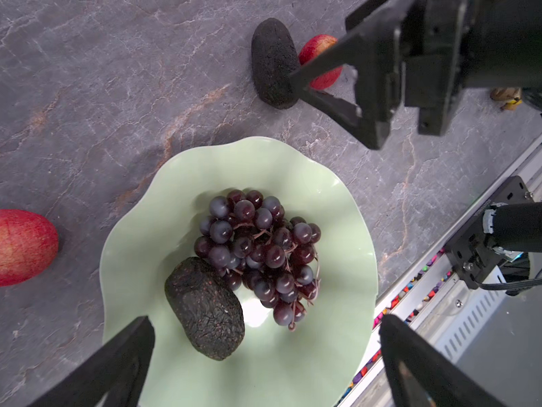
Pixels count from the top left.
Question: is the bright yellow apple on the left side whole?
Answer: the apple on the left looks whole from here, but it's red, not yellow.

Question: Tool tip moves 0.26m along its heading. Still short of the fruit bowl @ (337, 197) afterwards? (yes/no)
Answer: No

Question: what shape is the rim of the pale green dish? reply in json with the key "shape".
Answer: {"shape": "round with a wavy edge"}

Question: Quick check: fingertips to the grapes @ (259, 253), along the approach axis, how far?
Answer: 0.096m

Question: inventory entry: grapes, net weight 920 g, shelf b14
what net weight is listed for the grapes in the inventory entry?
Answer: the listed net weight is 920 g.

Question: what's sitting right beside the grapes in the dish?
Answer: a dark, bumpy avocado-like thing is next to the grapes.

